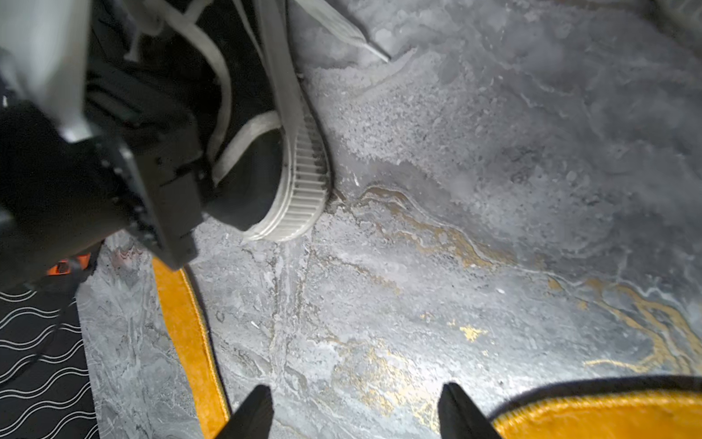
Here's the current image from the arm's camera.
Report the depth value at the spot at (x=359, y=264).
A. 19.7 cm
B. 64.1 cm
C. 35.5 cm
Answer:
A
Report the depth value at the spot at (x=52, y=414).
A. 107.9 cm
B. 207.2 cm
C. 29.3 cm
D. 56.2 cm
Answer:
D
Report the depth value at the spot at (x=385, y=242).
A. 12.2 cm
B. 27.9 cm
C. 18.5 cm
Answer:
C
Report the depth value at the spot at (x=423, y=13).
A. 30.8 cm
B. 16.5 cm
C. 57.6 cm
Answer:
B
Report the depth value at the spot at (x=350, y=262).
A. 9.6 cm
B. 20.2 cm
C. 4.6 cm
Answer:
B
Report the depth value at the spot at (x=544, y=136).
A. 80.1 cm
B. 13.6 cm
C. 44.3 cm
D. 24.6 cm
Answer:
B
